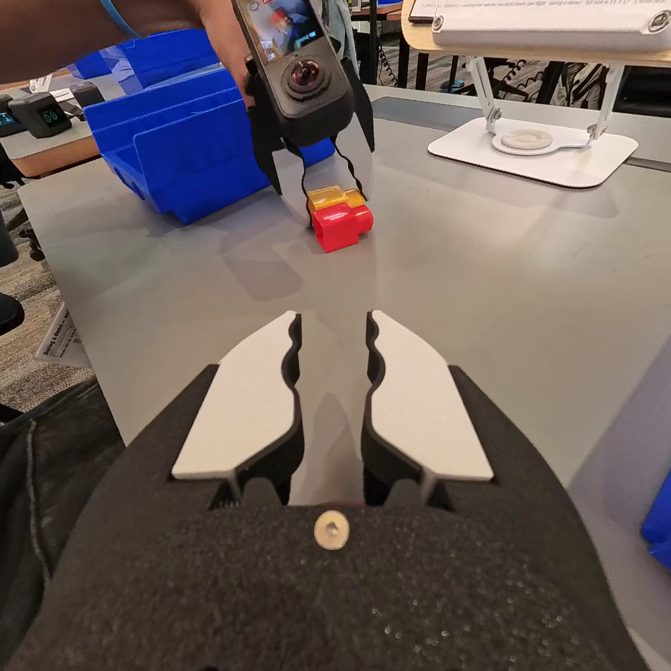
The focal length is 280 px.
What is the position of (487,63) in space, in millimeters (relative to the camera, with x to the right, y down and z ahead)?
(1220, -2188, 2261)

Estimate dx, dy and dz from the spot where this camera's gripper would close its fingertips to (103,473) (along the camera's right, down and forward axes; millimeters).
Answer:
(-197, 128, 97)

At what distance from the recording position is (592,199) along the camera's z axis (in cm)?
30.4

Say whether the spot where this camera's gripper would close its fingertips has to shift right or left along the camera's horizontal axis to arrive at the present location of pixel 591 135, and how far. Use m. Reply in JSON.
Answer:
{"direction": "right", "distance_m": 0.324}

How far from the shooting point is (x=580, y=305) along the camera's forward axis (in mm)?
219

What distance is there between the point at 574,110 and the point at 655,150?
0.171 metres

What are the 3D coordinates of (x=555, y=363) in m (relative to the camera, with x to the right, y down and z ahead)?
(0.150, 0.019, 0.192)

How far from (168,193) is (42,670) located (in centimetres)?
38.3

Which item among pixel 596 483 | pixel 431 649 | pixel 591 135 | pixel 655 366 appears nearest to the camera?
pixel 431 649

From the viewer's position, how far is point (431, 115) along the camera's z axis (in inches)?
20.37

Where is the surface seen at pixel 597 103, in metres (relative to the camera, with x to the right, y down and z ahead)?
(1.430, -1.263, 1.535)

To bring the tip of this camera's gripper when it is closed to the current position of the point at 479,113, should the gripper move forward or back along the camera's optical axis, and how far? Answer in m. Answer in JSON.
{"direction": "forward", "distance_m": 0.356}

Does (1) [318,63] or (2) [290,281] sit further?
(2) [290,281]

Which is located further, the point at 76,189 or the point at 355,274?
the point at 76,189

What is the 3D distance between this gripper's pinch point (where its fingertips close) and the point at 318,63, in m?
0.139

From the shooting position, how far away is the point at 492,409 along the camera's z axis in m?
0.078

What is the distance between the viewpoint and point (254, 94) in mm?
209

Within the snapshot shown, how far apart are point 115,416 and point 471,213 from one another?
381 mm

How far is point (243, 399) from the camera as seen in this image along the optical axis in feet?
0.262

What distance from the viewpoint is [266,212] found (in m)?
0.362

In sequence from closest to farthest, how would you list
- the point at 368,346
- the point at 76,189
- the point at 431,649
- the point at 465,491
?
the point at 431,649
the point at 465,491
the point at 368,346
the point at 76,189

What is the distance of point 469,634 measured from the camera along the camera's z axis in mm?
39

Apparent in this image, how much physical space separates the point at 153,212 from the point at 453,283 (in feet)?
1.339

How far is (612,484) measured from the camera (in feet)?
0.481

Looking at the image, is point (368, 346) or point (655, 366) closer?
point (368, 346)

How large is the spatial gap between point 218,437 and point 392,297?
0.203m

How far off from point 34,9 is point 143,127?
221mm
